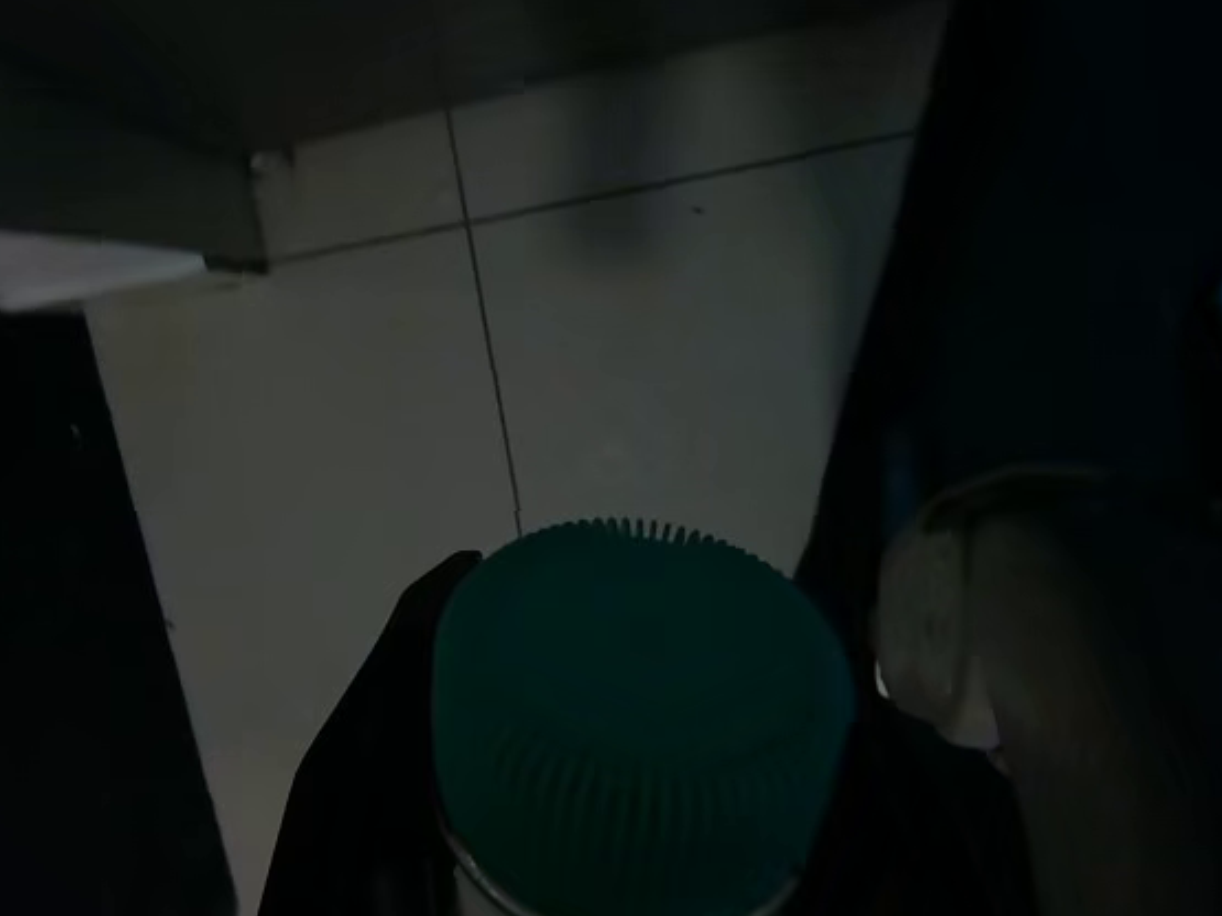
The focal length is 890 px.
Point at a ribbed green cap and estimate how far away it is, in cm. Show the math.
Position in the image: (644, 690)
Opposite edges: (434, 675), (828, 789)
Size in the image = √((828 − 434)² + (789 − 675)²) = 410 px
Real size ≈ 3.1 cm
Distance = focal length × real size ÷ size in the image = 890 × 3.1 ÷ 410 = 6.7 cm
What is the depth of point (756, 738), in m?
0.066
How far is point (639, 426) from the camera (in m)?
0.649
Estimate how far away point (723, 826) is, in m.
0.063
